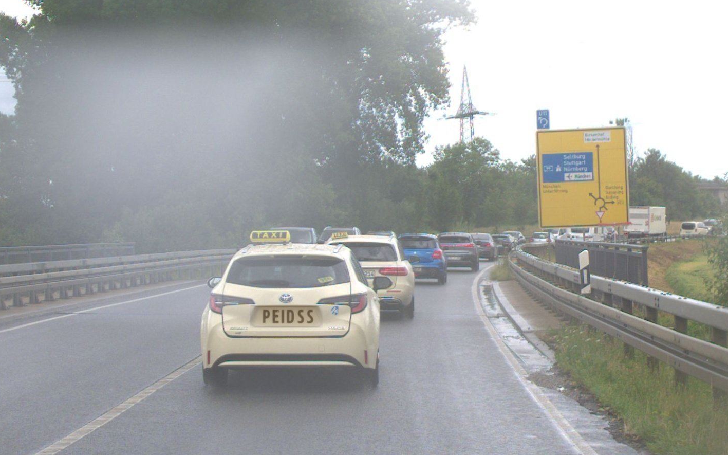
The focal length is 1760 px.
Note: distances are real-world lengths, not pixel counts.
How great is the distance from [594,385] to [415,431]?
4.26 metres

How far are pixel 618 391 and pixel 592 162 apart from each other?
6458 centimetres

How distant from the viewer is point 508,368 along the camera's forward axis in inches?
800

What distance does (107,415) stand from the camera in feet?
49.4

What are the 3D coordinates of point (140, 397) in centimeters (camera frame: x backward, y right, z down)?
(-1647, -209, 159)

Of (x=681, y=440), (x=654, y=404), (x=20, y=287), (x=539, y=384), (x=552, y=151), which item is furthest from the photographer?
(x=552, y=151)

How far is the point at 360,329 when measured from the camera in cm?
1658

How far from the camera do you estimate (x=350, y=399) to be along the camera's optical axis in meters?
16.6

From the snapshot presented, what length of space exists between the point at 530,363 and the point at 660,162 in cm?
5960

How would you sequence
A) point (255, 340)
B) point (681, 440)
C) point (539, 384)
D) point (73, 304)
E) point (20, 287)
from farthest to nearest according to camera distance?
point (73, 304), point (20, 287), point (539, 384), point (255, 340), point (681, 440)

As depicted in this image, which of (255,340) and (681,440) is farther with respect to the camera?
(255,340)

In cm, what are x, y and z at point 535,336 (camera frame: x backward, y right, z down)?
(-2607, 254, 160)

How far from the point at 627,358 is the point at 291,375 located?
500 centimetres

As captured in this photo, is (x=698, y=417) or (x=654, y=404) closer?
(x=698, y=417)

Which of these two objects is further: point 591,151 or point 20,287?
point 591,151

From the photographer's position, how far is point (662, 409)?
47.9ft

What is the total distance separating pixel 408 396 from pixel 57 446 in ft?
16.2

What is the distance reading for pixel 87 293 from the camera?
38.8 m

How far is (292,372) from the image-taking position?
54.3 feet

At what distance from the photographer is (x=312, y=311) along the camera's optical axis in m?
16.5

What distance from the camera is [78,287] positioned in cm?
3788

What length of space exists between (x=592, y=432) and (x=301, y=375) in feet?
10.3

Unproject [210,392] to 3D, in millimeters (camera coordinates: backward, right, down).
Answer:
(-16909, -1478, 1577)
